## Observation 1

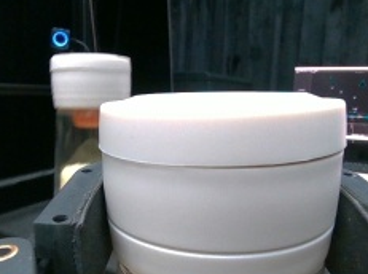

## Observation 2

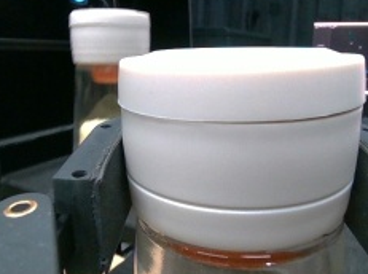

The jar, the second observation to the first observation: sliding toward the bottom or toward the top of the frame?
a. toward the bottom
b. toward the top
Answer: a. toward the bottom
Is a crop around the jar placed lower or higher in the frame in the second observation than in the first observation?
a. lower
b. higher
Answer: b. higher
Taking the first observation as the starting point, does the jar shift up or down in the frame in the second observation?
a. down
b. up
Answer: b. up
